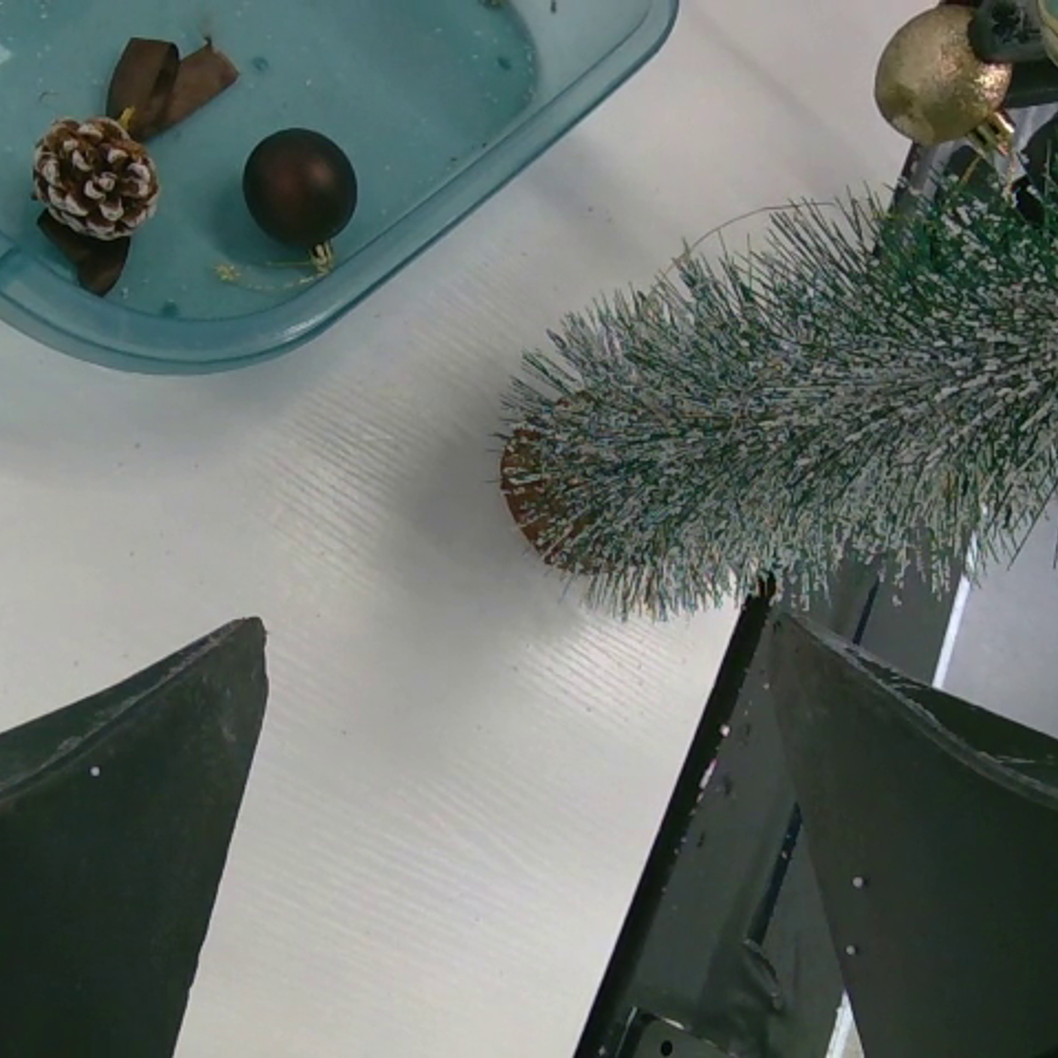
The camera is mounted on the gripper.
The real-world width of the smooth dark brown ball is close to 1.8 inches.
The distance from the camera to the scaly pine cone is 12.6 inches.
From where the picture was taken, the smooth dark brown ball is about 13.8 inches away.
